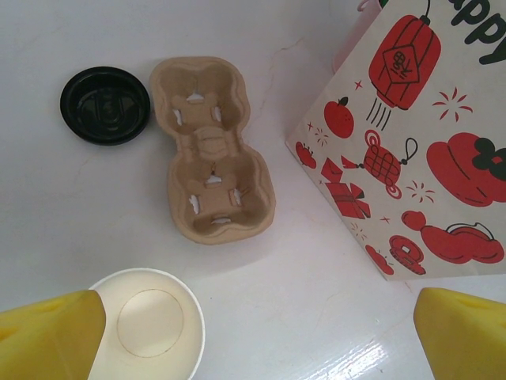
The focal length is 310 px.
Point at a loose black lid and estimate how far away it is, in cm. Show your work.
Position in the image: (104, 105)
Edge pixels: (105, 66), (105, 145)
Apparent size = 145 - 66 = 79 px
Actual size: about 9.0 cm
Depth = focal length * actual size / apparent size = 310 * 9.0 / 79 = 35.3 cm
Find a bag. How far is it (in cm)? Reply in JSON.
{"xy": [411, 142], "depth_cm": 23.3}
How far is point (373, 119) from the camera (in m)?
0.253
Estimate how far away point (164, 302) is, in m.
0.301
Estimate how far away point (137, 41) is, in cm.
39.4
